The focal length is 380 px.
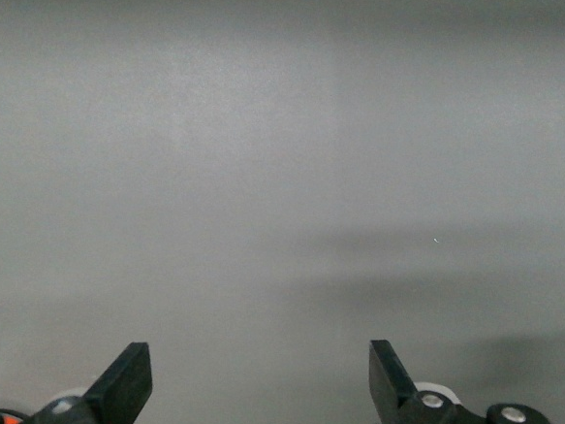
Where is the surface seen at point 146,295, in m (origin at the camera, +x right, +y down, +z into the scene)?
(-0.200, 0.123, 0.549)

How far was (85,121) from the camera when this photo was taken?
1.685 feet

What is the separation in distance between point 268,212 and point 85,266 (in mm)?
280

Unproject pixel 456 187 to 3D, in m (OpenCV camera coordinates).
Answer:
(0.240, -0.033, 0.514)

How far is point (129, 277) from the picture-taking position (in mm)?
545

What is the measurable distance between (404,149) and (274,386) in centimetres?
39.7

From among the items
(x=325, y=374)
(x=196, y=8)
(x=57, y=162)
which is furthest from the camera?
(x=325, y=374)

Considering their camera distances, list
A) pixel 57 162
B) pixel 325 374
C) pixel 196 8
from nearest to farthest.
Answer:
1. pixel 196 8
2. pixel 57 162
3. pixel 325 374

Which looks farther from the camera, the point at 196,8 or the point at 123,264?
the point at 123,264

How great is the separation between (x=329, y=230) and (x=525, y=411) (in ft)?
1.427

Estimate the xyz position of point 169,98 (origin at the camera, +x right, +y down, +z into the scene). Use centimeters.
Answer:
(-15.1, -15.1, 50.6)

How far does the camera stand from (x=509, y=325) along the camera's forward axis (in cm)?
54.2

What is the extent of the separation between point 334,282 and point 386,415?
0.416m

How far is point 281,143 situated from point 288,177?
4.7 centimetres

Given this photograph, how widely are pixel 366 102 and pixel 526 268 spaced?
0.329m

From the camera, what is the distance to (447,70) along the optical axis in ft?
1.613

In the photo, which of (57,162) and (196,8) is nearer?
(196,8)

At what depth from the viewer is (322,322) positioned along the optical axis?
0.548 meters

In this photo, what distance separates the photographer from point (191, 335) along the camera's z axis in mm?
557

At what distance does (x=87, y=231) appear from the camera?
537mm

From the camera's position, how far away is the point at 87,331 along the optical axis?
0.560m

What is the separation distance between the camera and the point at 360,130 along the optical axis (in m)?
0.506
